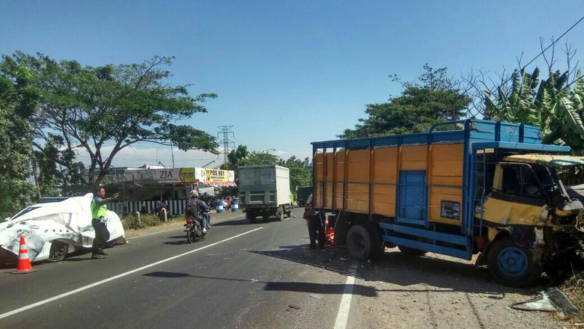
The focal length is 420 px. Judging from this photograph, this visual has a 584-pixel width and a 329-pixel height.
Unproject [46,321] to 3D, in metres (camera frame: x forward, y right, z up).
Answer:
(5.52, -3.22, -2.07)

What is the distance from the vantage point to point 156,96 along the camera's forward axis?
24.6 meters

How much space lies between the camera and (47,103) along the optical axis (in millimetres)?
21578

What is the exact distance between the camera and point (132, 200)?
96.0 feet

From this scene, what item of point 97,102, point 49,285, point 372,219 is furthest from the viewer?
point 97,102

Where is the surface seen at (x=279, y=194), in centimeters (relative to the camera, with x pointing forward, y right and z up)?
(2389, -70, -168)

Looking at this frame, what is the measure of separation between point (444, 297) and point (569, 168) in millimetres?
5338

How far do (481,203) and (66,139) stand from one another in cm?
2389

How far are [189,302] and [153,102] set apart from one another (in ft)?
64.5

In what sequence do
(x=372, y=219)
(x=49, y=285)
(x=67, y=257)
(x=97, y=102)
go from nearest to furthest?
(x=49, y=285), (x=372, y=219), (x=67, y=257), (x=97, y=102)

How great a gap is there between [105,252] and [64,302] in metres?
6.35

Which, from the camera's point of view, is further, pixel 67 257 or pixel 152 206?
pixel 152 206

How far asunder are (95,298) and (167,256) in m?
4.51

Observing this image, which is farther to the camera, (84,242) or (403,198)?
(84,242)

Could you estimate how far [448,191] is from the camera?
7.81 m

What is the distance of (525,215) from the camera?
22.1 ft

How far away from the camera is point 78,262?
34.5 feet

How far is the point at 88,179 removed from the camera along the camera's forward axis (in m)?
26.5

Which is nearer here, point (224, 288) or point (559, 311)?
point (559, 311)

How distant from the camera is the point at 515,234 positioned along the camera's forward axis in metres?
6.84

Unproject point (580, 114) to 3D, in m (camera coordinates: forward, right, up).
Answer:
(10.96, 7.52, 1.32)

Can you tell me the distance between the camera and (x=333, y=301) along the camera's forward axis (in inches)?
250

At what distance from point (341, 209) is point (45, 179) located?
1738 centimetres
